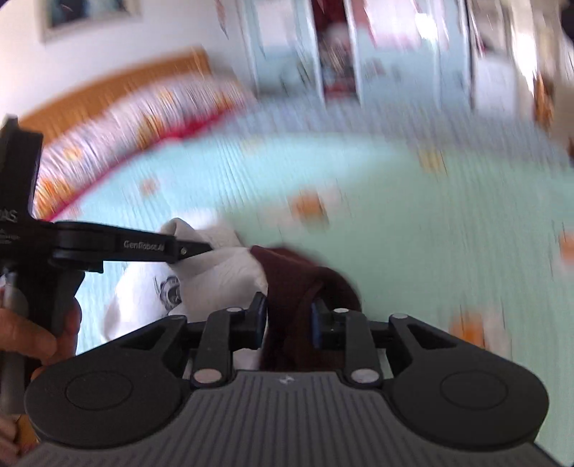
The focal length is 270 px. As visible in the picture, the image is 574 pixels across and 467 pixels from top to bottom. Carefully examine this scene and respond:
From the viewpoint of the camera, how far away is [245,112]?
1.471 m

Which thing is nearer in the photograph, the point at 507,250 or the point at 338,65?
the point at 507,250

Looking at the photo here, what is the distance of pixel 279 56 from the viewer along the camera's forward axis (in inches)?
81.50

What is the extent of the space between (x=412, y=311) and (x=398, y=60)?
7.042 feet

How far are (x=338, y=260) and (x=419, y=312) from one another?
0.154 m

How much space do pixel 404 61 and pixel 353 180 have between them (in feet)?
5.915

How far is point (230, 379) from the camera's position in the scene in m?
0.056

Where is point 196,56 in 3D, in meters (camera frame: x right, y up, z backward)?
(-0.665, 1.268, -1.514)

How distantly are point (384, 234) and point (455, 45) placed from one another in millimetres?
2062

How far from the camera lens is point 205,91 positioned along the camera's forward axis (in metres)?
1.258

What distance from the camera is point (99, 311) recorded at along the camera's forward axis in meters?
0.394

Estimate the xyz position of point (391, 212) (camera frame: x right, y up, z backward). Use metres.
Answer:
(0.198, 0.044, -0.493)

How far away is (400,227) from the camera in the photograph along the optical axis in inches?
17.85

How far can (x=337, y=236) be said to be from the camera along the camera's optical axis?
46.2 cm

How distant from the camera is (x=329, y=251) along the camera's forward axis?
0.436 meters

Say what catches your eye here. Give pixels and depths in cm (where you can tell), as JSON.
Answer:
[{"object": "white garment", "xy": [223, 265]}, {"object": "bed", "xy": [413, 222], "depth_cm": 45.6}]

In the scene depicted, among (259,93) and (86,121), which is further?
(259,93)

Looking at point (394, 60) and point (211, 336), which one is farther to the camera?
point (394, 60)
